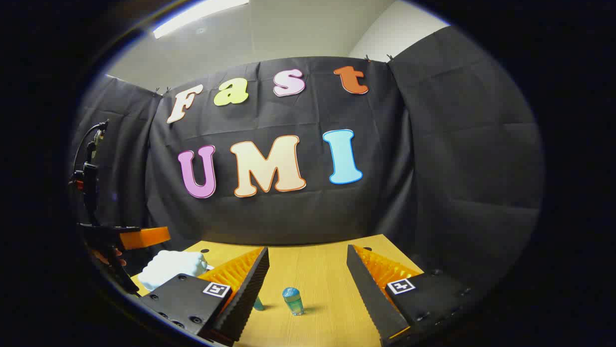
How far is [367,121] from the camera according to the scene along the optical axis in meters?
0.84

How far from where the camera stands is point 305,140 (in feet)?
2.71

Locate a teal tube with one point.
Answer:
[258, 305]

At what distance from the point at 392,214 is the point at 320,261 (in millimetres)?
540

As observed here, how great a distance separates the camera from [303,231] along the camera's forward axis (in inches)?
30.48

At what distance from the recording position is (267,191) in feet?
2.58

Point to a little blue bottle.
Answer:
(292, 300)

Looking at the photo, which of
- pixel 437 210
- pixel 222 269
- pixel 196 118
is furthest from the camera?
pixel 196 118

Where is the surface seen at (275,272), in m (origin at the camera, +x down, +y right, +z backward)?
(0.455, -0.134, -0.522)

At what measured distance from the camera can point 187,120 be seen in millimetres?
797

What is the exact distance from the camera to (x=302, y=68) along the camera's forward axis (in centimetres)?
85.9

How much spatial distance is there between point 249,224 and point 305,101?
0.85 m

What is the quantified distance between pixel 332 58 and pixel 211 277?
4.381 ft

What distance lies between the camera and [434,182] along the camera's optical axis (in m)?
0.72

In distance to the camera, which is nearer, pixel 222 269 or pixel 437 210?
pixel 222 269

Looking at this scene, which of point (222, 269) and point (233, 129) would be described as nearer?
point (222, 269)

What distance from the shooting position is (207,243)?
2.567ft

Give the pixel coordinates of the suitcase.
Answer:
(170, 266)

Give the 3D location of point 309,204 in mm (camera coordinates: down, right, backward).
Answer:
(177, 10, -779)

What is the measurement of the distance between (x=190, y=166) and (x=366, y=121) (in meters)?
1.08
